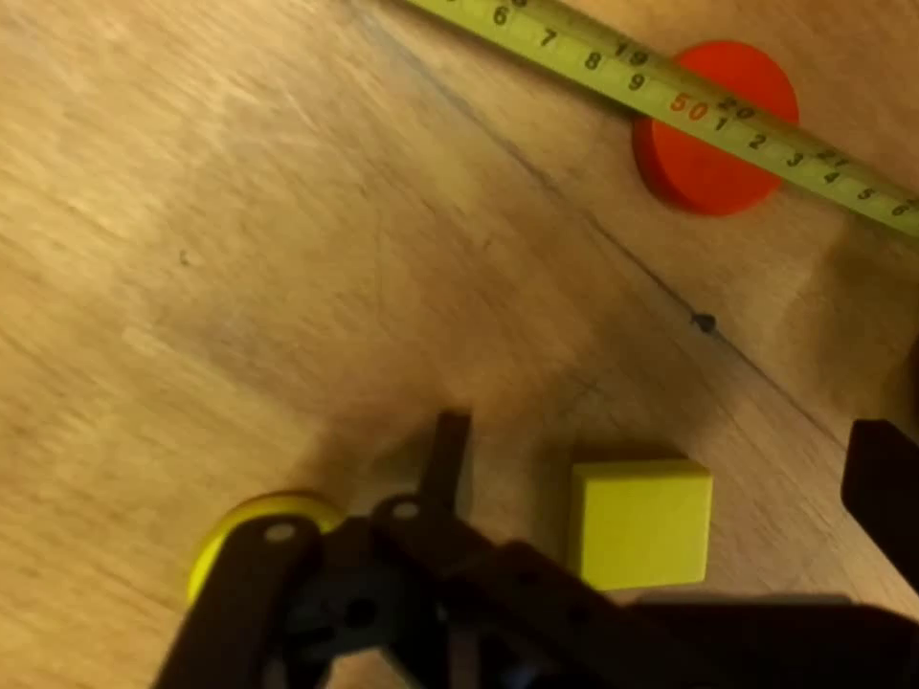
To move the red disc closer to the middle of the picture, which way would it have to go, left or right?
left

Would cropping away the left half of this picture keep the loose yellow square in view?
yes

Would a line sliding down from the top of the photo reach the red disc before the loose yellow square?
yes

